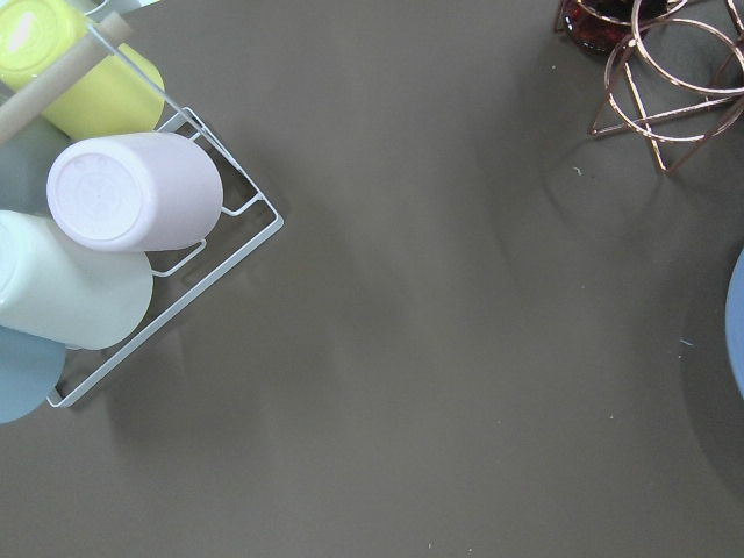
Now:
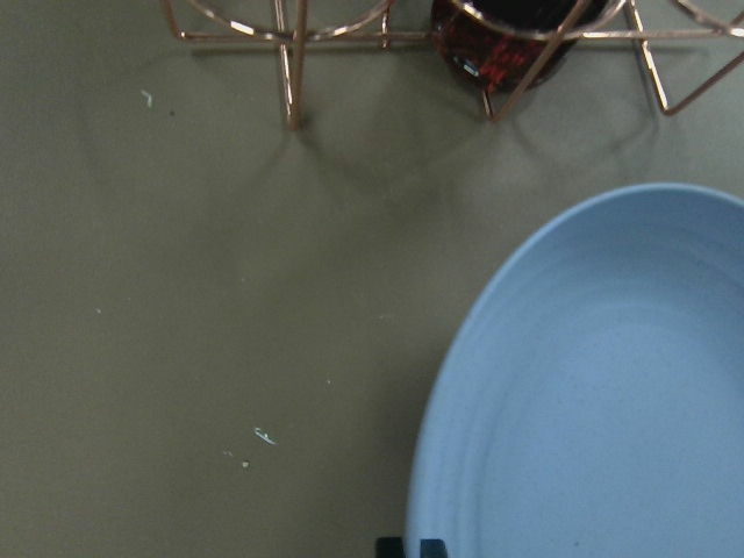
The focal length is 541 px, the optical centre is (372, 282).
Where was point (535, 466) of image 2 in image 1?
out of view
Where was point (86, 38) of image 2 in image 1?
[536, 144]
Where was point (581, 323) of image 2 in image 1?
out of view
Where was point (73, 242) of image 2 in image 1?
[561, 255]
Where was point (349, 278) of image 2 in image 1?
[716, 252]
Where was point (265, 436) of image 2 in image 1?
[687, 343]
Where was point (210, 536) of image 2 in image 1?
[669, 394]
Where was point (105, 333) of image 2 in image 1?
[590, 298]
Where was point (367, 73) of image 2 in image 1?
[701, 127]
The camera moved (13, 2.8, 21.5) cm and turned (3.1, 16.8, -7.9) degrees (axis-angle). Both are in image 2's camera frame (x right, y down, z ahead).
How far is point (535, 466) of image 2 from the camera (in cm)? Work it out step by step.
Match in image 1: out of view, so can't triangulate
Depth by eye ≈ 19.1 cm
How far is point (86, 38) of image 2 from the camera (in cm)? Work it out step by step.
Match in image 1: (536, 144)
Lens distortion: small
Without the rotation = (536, 144) rotated by (-3.1, -16.8, 7.9) degrees = (386, 192)
Disparity in x = 386 - 86 = 300 px
Pixels from centre = 386 - 372 = 14 px
Depth = (focal length × move right - pixels from centre × move ahead) / disparity = (541 × 13 - 14 × 21.5) / 300 = (7033 - 301) / 300 = 6732 / 300 = 22.4 cm
